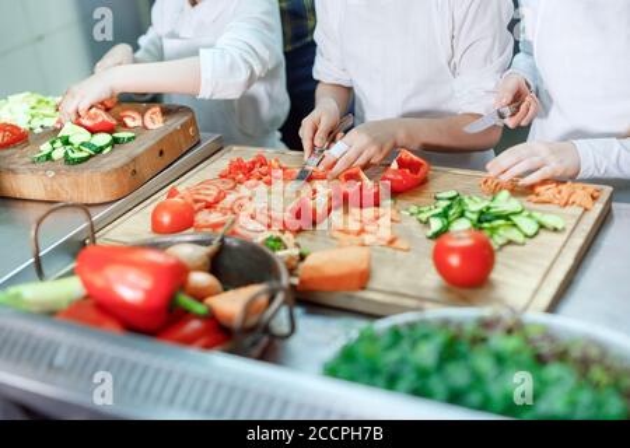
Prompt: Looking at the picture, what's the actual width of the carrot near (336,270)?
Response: 0.05 metres

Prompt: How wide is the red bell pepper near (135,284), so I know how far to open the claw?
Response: 0.08 metres

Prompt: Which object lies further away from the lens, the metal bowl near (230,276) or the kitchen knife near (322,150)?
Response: The kitchen knife

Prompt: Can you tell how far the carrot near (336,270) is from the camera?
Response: 1.47 metres

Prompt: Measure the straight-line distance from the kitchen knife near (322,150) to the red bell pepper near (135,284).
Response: 0.69 metres

